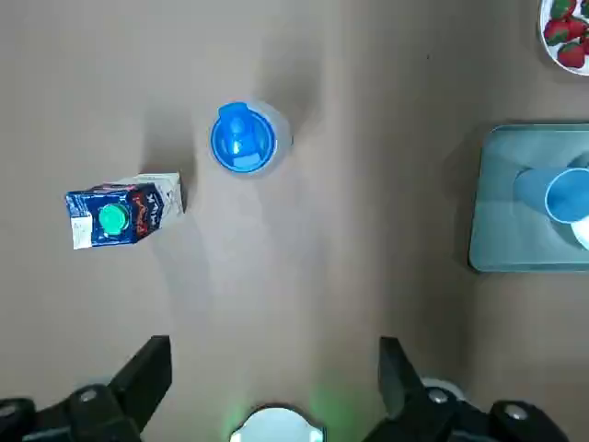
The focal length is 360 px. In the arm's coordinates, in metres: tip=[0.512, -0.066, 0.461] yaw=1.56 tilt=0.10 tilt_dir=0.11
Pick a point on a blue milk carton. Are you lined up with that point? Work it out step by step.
Blue milk carton: pixel (120, 212)
Where the gripper would land: (292, 193)
Offset right in the image ≈ -0.201 m
Offset up in the image ≈ 0.007 m (measured parallel to the ground, though from here the point appears below the landing spot)
Image right, in the arm's axes = (cos(yaw), sin(yaw)) = (cos(1.56), sin(1.56)) = (0.011, 1.000)
Image up, in the arm's axes = (-sin(yaw), cos(yaw)) = (-1.000, 0.011)
Move = offset right * image right + offset up * image up = -0.201 * (0.011, 1.000) + 0.007 * (-1.000, 0.011) = (-0.009, -0.201) m
Target = tip + move = (0.512, -0.066) + (-0.009, -0.201) = (0.503, -0.267) m
Distance to move = sqrt((-0.009)^2 + (-0.201)^2) = 0.201 m
Lined up (within 0.02 m)? 0.201 >= 0.02, so no
